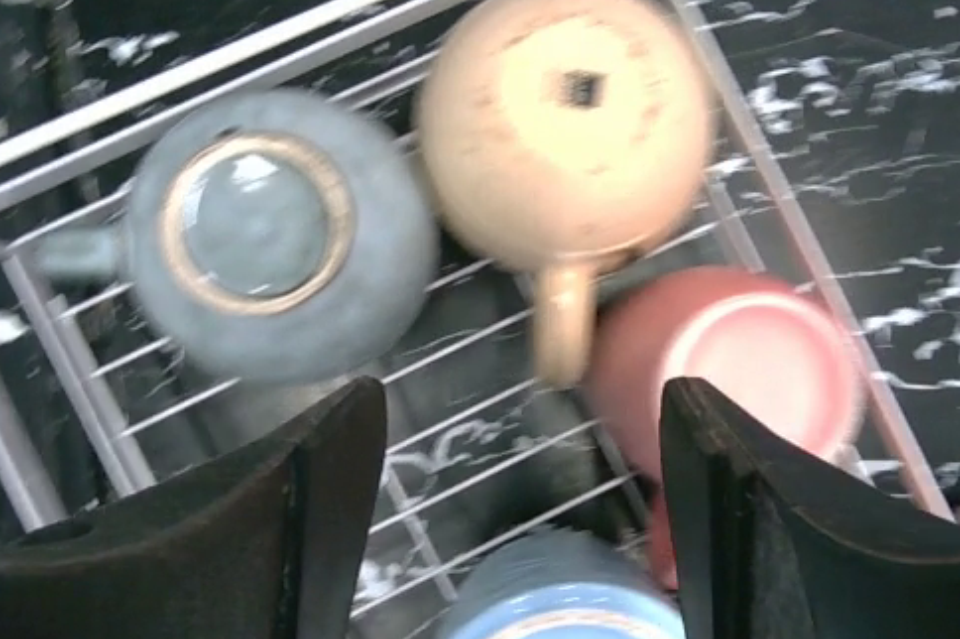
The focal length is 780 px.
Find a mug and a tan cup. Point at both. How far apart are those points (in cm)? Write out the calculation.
Mug: pixel (272, 241), depth ≈ 22.5 cm
Tan cup: pixel (562, 112), depth ≈ 23.0 cm
Gap in the image plane ≈ 9.2 cm
Depth gap = 23.0 − 22.5 = 0.5 cm
Distance = √(gap in the image plane² + depth gap²) = √(9.2² + 0.5²) = 9.2 cm
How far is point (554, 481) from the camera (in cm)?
35.9
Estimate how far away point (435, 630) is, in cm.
35.3
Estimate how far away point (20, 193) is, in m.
0.248
